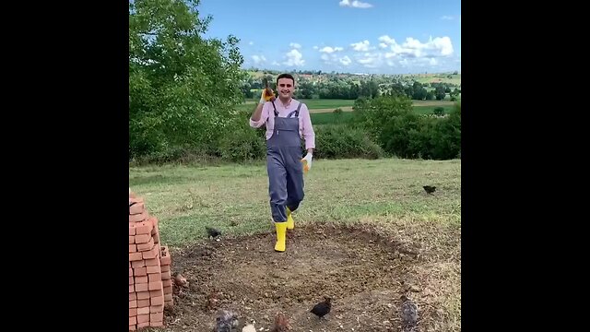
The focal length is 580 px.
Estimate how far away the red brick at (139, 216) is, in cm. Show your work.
Opposite edges: (129, 218), (147, 216)
Actual size ≈ 9.6 cm
Apparent size = sqrt((147 - 129)^2 + (218 - 216)^2) = 18 px
Depth = focal length * actual size / apparent size = 580 * 9.6 / 18 = 309.3 cm
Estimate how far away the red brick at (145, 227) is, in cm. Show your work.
Opposite edges: (135, 227), (153, 227)
Actual size ≈ 8.8 cm
Apparent size = 153 - 135 = 18 px
Depth = focal length * actual size / apparent size = 580 * 8.8 / 18 = 283.6 cm
